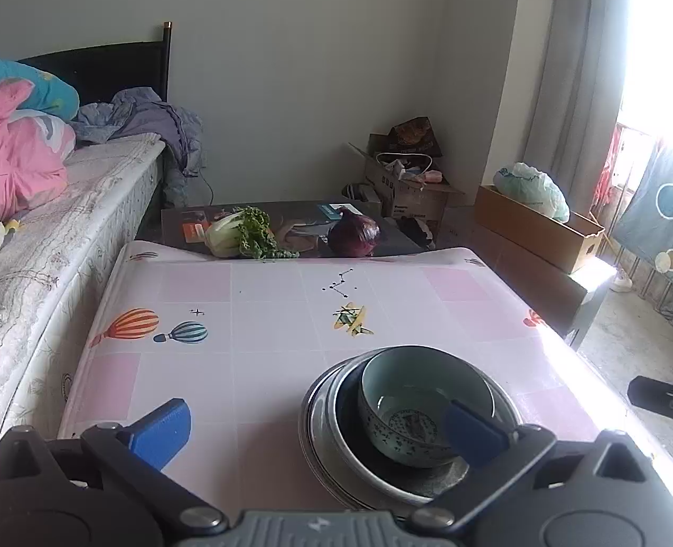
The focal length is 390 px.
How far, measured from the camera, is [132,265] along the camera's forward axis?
1.862 ft

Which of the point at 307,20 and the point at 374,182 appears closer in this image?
the point at 307,20

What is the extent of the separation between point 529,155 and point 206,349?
1.654 metres

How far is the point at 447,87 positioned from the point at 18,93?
179.7 centimetres

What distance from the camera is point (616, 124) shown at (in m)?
1.185

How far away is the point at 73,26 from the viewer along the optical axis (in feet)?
4.158

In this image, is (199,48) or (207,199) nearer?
(199,48)

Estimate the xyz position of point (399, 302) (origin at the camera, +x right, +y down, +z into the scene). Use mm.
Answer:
(90, 40, 561)

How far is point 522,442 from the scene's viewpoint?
0.268ft

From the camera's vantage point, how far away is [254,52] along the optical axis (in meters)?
1.636

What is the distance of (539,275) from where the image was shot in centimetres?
105.4

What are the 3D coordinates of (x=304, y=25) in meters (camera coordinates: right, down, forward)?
(-0.137, -1.206, 1.631)

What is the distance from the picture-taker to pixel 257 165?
1.916m

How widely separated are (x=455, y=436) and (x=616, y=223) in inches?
112.96

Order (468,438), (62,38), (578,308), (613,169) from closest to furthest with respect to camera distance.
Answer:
(468,438), (578,308), (62,38), (613,169)

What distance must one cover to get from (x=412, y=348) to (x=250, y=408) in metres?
0.163

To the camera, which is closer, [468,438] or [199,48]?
[468,438]

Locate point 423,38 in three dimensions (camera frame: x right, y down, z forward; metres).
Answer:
(0.472, -1.255, 1.793)

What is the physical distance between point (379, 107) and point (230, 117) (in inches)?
29.82

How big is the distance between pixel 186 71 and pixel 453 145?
4.291 ft

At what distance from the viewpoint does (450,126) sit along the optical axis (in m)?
1.784

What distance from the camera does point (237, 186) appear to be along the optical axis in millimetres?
1934

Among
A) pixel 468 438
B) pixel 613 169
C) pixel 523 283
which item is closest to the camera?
pixel 468 438
